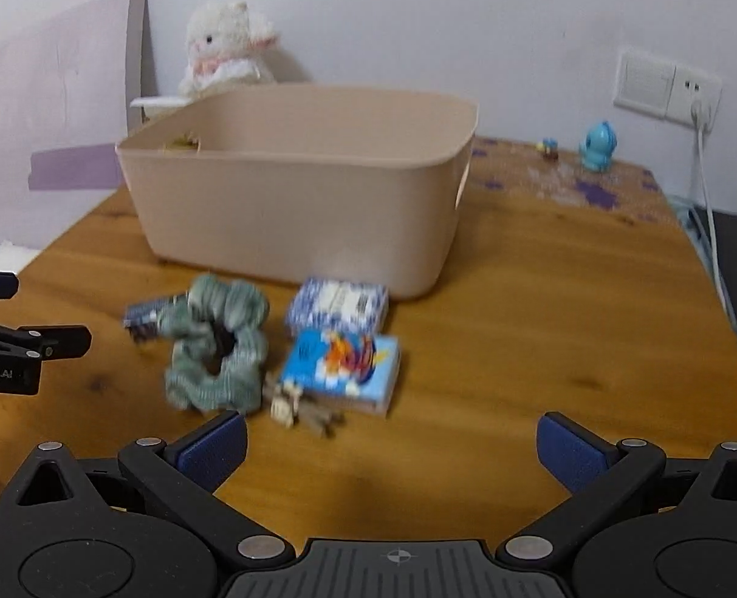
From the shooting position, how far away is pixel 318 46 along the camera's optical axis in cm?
63.2

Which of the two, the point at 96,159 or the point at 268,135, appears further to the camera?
the point at 96,159

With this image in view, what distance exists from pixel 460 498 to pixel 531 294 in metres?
0.193

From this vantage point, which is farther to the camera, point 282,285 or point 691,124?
point 691,124

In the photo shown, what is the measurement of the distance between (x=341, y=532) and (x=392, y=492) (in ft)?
0.118

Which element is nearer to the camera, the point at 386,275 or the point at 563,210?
the point at 386,275

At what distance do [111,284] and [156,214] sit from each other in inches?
3.66

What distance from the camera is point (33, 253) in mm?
915

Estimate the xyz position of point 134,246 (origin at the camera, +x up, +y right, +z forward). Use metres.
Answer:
(0.057, -0.251, 0.437)

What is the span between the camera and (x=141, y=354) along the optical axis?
31.4 centimetres

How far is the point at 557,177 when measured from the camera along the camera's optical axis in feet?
1.774

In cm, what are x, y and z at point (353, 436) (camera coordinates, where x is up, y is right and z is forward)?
(-8.1, -0.9, 25.9)

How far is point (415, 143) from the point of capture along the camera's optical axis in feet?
1.466

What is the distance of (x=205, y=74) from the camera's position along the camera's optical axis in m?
0.582

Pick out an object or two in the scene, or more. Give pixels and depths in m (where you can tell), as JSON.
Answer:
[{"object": "dark small carton", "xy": [149, 315]}, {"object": "green scrunchie", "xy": [218, 346], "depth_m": 0.283}, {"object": "blue-white box", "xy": [338, 303], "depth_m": 0.317}, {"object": "wooden table", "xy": [553, 322], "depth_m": 0.329}, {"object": "blue toy", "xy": [598, 147], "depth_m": 0.541}, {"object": "white plush lamb", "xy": [224, 45], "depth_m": 0.558}]

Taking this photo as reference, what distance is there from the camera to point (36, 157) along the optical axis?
2.552 feet

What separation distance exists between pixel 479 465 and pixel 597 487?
7.16 inches

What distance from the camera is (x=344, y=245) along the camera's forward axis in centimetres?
31.4
